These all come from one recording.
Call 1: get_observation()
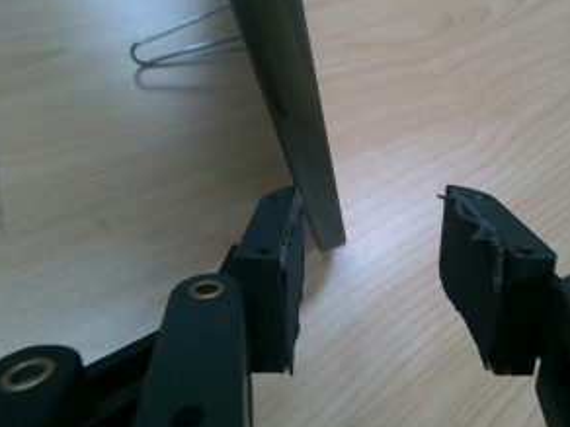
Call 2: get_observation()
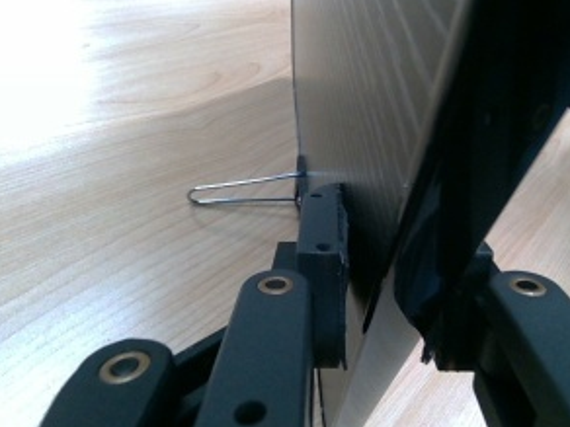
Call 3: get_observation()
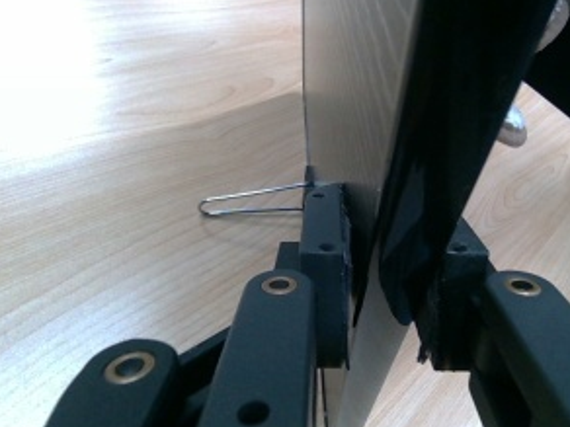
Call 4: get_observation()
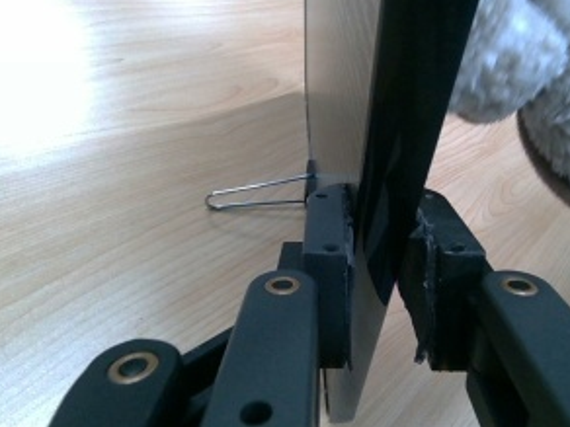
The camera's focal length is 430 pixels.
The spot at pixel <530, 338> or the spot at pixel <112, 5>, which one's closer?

The spot at pixel <530, 338>.

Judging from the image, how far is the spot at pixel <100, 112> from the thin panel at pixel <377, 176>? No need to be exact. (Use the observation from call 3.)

0.28 metres.

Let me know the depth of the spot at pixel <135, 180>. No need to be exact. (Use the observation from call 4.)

0.28 metres.

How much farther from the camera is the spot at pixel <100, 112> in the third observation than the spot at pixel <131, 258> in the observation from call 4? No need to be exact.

0.06 metres.

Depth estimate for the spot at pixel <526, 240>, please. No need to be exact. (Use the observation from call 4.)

0.36 metres.

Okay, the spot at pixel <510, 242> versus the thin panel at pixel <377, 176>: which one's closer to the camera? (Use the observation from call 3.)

The thin panel at pixel <377, 176>.

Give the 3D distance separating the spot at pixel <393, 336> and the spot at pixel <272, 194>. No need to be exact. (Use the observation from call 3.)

0.22 metres.

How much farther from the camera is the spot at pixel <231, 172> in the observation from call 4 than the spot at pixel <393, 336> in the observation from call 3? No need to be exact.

0.22 metres.

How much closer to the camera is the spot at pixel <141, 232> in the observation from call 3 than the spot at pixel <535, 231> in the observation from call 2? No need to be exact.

0.10 metres.

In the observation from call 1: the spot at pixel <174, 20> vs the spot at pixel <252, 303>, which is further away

The spot at pixel <174, 20>.

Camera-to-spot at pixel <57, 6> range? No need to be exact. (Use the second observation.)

0.34 metres.

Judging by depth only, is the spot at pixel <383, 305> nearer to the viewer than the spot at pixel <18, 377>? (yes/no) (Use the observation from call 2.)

Yes.

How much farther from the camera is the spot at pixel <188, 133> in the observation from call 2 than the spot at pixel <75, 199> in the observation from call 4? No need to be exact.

0.04 metres.

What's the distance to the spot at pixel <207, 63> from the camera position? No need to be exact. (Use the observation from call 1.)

0.25 metres.

